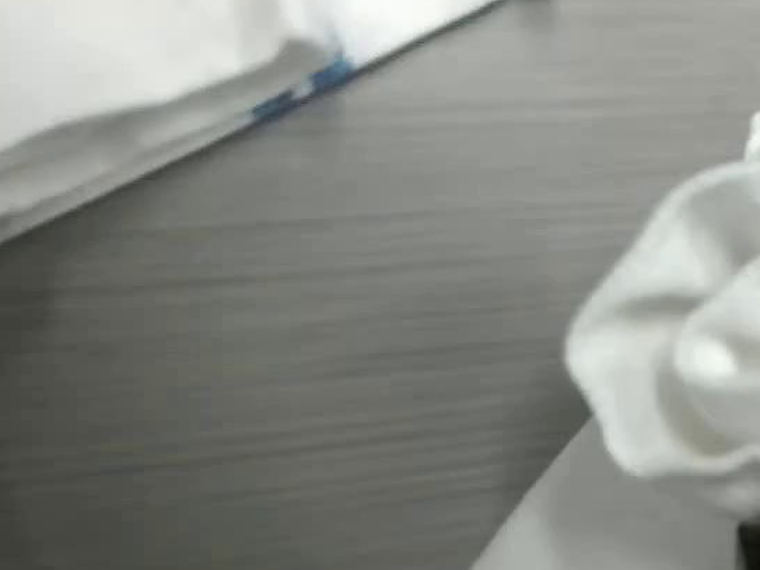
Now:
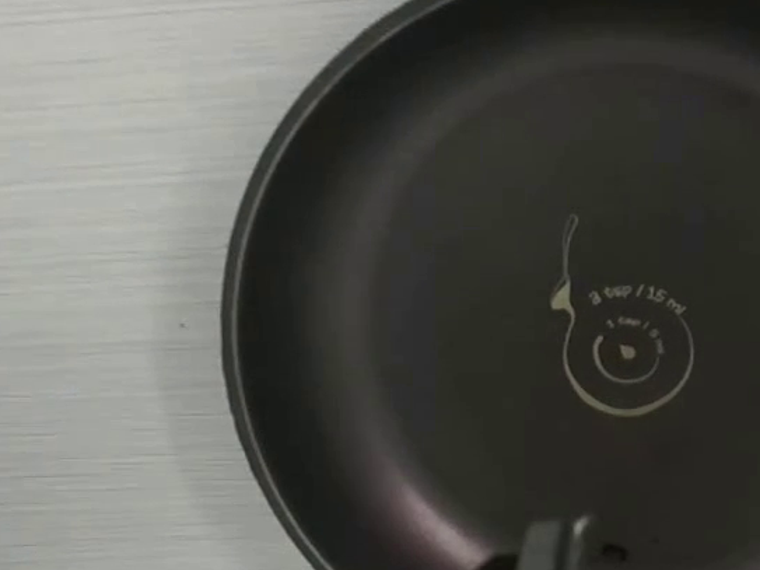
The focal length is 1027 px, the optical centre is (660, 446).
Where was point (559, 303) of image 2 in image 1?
out of view
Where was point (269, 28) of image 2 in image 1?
out of view
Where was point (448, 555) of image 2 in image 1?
out of view
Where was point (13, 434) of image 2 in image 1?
out of view
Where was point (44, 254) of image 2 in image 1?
out of view
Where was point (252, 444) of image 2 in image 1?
out of view
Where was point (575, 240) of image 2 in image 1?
out of view
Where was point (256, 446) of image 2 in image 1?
out of view
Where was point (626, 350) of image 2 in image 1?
out of view
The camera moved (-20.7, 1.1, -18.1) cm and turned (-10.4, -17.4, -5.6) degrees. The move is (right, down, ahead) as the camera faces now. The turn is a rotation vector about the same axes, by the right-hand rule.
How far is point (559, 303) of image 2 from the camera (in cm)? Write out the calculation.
Same point in image 1: out of view, so can't triangulate
Estimated depth ≈ 44.4 cm
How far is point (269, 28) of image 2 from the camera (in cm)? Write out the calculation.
Same point in image 1: out of view, so can't triangulate
Estimated depth ≈ 40.6 cm
